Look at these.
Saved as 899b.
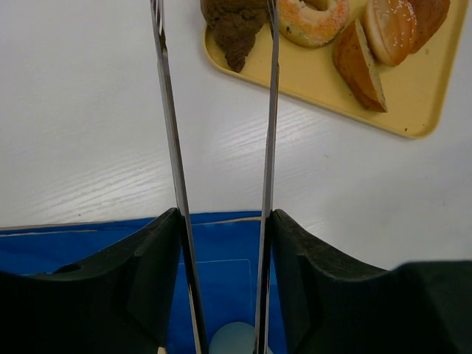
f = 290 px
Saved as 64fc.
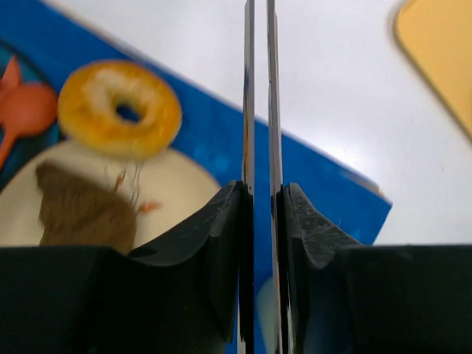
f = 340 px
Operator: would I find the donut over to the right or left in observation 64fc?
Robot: Left
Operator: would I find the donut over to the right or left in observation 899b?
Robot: Right
